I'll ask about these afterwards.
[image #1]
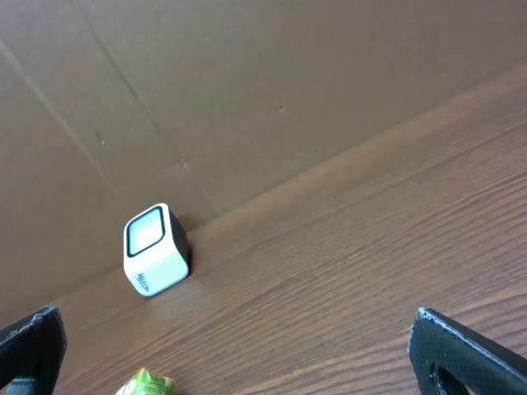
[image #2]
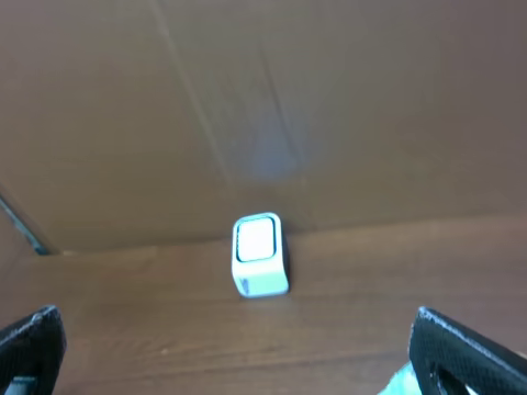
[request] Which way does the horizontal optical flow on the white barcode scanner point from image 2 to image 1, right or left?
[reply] left
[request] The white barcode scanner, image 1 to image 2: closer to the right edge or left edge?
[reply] right edge
